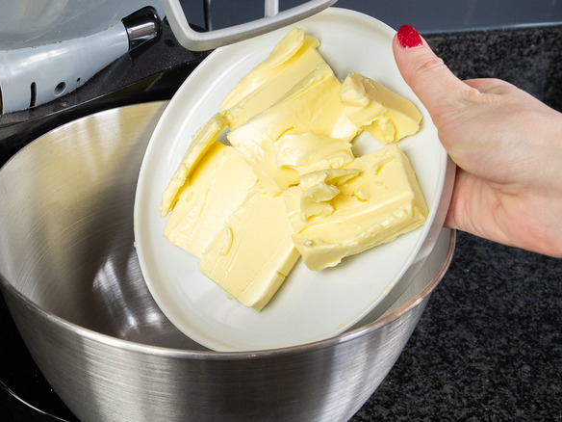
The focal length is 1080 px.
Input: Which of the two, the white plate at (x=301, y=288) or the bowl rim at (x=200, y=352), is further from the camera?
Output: the white plate
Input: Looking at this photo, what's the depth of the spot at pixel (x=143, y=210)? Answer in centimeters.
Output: 70.9 centimetres
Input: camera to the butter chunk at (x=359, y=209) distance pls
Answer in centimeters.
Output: 57.3 centimetres
